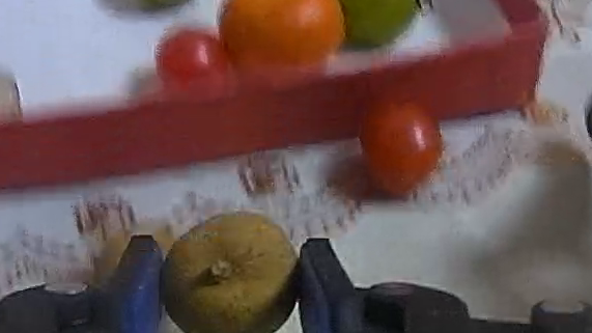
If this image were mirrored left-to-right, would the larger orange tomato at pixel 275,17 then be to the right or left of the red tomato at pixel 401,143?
right
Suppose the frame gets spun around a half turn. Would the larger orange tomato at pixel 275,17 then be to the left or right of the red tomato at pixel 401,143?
right
